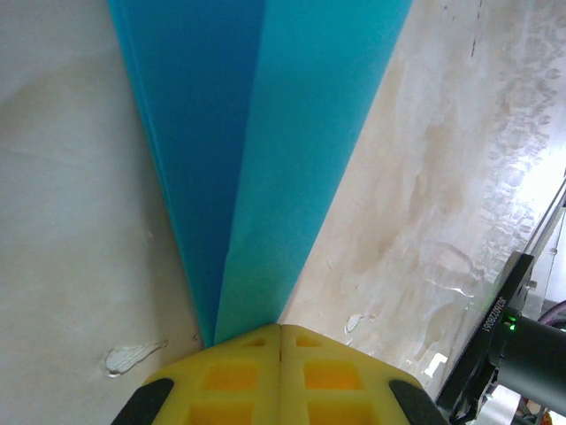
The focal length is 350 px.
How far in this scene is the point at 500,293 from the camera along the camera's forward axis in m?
0.31

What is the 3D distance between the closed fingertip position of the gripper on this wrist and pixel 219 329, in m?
0.02

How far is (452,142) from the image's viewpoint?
151 mm

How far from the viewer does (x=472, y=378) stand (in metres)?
0.27

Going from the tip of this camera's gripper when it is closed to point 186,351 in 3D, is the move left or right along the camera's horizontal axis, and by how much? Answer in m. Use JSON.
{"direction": "left", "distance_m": 0.021}

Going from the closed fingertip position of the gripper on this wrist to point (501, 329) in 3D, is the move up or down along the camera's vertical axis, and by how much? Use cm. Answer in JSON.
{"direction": "down", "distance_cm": 6.0}

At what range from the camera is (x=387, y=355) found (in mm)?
157

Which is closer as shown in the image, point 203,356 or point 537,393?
point 203,356

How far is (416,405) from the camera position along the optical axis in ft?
0.19

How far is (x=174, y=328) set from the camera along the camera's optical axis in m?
0.07

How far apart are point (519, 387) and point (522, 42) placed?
10.09 inches

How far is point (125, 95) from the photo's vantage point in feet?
0.18

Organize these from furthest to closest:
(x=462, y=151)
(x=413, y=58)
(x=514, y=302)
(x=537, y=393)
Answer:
(x=514, y=302) > (x=537, y=393) > (x=462, y=151) > (x=413, y=58)

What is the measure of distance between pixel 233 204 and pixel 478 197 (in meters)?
0.18

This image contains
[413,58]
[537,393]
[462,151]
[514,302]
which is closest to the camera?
[413,58]

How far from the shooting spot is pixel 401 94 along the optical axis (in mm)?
111

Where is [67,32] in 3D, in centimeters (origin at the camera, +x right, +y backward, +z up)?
(-2.9, -4.7, 2.5)

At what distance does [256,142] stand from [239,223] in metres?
0.02

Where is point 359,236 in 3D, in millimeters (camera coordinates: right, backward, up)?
(27, -114, -7)

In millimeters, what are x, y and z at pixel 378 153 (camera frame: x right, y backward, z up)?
(32, -110, 20)

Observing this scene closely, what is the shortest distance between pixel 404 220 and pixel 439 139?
0.04 m

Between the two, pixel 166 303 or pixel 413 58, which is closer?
pixel 166 303

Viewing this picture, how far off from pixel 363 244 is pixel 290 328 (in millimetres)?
44

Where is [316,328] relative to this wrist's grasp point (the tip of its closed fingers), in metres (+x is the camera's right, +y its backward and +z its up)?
(0.011, -0.015, -0.001)

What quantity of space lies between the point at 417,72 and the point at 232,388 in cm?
11.0

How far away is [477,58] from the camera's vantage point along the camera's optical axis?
14.8 centimetres

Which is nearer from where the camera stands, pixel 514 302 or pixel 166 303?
pixel 166 303
